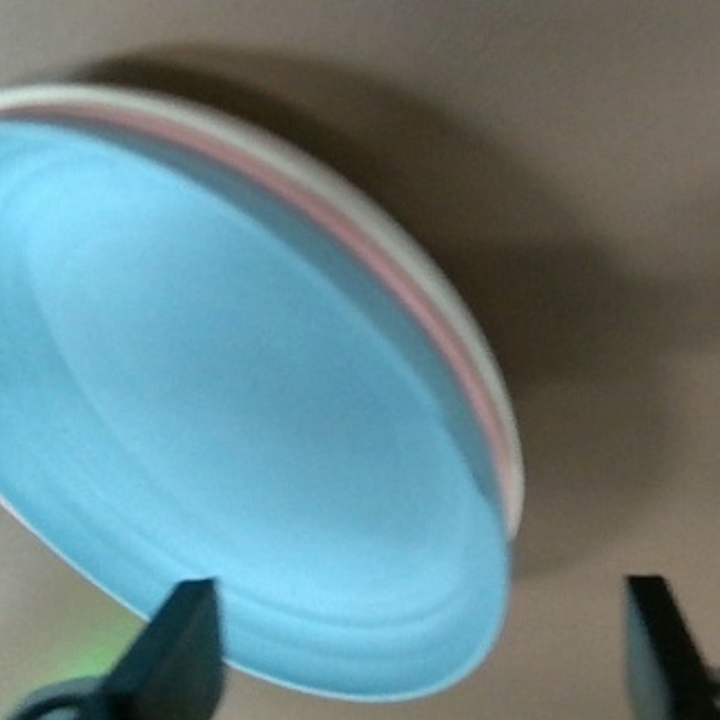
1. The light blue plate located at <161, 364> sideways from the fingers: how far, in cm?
left by 8.3 cm
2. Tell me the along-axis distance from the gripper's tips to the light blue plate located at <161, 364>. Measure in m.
around 0.095 m
